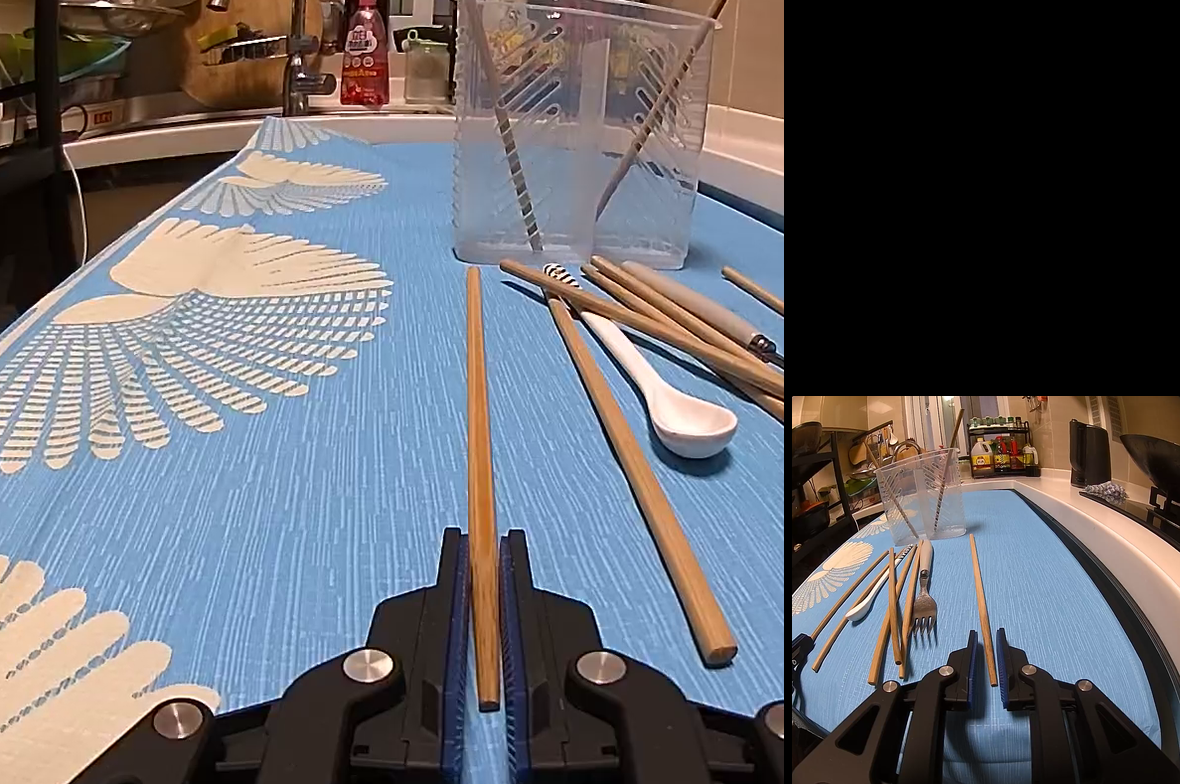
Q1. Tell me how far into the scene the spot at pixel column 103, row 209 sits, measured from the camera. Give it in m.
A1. approx. 0.786 m

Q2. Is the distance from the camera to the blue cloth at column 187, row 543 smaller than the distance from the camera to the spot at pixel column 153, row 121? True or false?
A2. true

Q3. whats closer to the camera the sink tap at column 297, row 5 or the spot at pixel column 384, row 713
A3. the spot at pixel column 384, row 713

